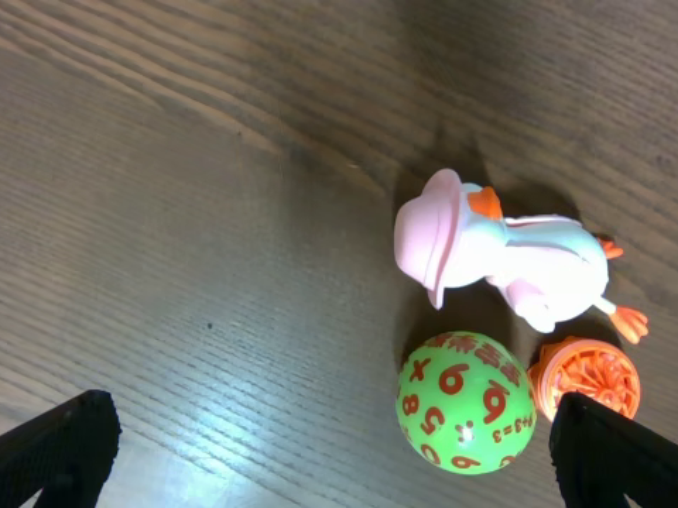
Query: How far away does the spot at pixel 514,304 sit from the point where this was shot?
Result: 0.230 m.
Query: How far away does the spot at pixel 215,325 sit from the point where this was shot?
Result: 0.257 m.
Query: How far away does the spot at pixel 161,215 sit from the point where this was shot?
Result: 0.256 m.
Query: How far away does the spot at pixel 504,289 sit from the point where this was shot?
Result: 0.235 m.
Query: How far away does the spot at pixel 12,191 sit from the point where this was shot?
Result: 0.252 m.
Query: How far away does the spot at pixel 413,462 sit from the point where this was shot?
Result: 0.261 m.
Query: How far does the camera sit from the spot at pixel 454,40?
Result: 0.265 m.
Query: Using depth, how far is the spot at pixel 454,40 from the spot at pixel 161,215?
Result: 0.195 m.
